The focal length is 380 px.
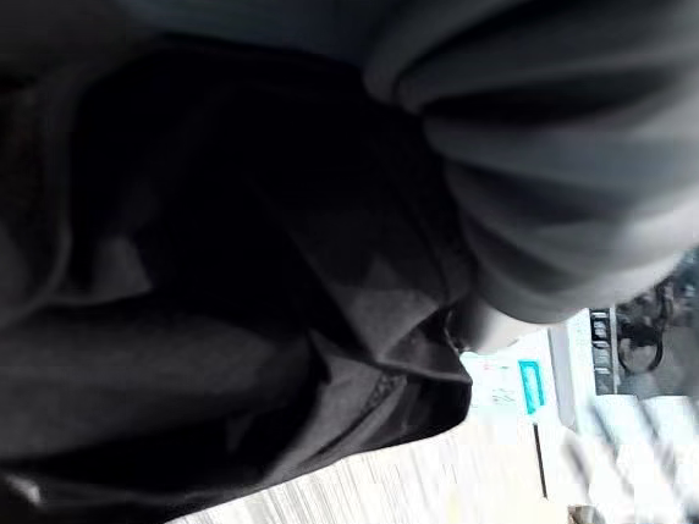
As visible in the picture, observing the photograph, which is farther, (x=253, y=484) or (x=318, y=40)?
(x=253, y=484)

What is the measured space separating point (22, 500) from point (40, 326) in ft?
0.107

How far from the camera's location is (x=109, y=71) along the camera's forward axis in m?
0.068

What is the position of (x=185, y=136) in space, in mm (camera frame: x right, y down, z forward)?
(-31, -24, 77)

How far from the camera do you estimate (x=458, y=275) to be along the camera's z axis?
3.25 inches

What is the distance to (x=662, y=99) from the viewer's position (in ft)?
0.132

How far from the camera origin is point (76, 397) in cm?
6.2

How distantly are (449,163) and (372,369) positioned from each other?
0.157 feet

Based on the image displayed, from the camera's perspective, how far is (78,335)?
0.237 ft

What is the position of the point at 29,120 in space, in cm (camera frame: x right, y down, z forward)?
(-4.7, -2.1, 6.0)

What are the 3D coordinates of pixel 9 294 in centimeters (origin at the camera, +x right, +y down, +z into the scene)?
(-4.9, 0.5, 5.7)

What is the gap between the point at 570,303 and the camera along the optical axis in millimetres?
71

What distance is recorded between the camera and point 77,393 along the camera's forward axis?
0.205 ft

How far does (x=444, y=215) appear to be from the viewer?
79mm

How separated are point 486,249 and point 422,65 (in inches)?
1.36

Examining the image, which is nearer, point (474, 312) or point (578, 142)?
point (578, 142)

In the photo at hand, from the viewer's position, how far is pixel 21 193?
6.8cm

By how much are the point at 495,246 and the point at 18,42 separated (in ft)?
0.260

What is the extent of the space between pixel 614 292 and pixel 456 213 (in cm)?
3.2

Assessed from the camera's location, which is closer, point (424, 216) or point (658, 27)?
point (658, 27)
